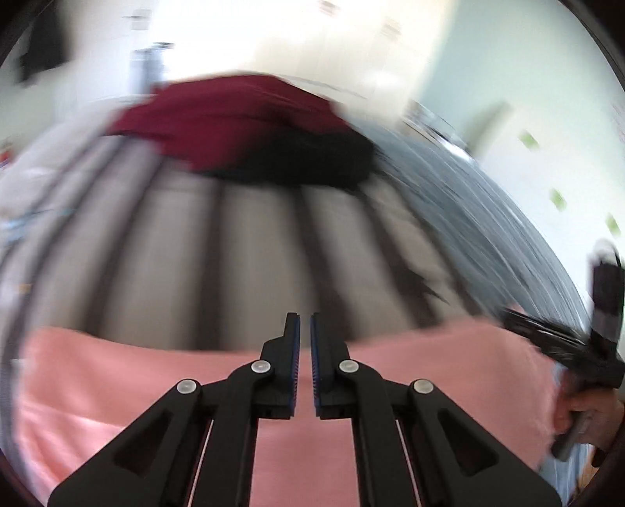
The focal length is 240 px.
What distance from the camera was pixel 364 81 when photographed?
3.688 feet

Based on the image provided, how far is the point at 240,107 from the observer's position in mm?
259

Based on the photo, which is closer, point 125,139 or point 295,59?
point 125,139

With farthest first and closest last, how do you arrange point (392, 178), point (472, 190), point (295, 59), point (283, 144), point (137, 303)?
1. point (295, 59)
2. point (472, 190)
3. point (392, 178)
4. point (283, 144)
5. point (137, 303)

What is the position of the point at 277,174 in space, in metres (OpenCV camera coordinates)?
(-0.036, -0.104, 0.291)

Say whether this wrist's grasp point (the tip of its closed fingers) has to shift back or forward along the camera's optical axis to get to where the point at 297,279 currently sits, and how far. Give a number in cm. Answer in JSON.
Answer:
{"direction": "forward", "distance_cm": 8.5}

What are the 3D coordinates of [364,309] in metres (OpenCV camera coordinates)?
(0.053, 0.048, 0.211)

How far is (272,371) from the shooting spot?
73 mm

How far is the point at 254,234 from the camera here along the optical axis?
241 millimetres

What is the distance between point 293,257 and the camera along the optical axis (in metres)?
0.233

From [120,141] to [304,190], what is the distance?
0.358 metres

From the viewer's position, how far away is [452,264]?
0.299 m

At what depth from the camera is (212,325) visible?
0.544 feet

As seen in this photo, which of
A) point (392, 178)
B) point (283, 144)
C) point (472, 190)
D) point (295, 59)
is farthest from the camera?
point (295, 59)

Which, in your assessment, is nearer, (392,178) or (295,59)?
(392,178)

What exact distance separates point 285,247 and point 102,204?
234 mm

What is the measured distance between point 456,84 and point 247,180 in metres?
1.817

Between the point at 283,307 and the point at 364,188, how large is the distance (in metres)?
0.252

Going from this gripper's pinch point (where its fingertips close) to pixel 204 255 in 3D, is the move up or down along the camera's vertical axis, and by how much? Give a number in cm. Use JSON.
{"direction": "up", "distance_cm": 3.6}

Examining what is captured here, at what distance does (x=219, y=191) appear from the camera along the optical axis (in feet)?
0.896

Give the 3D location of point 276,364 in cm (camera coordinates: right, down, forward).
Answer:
(-1.0, 3.8, 7.9)

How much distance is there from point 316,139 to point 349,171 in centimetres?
6.8

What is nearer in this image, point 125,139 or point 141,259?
point 141,259

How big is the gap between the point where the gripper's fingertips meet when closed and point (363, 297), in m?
0.104

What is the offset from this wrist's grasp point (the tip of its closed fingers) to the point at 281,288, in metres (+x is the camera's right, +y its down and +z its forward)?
(-0.021, -0.007, 0.074)

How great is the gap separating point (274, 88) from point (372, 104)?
1189 millimetres

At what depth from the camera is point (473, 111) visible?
3.606ft
